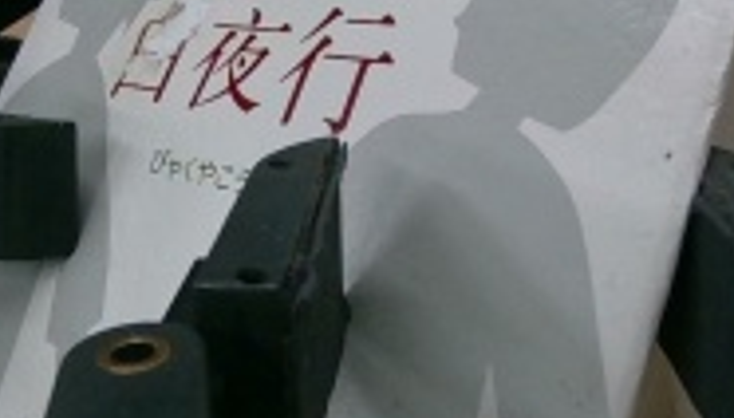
- Give the pixel coordinates of a book.
- (443, 17)
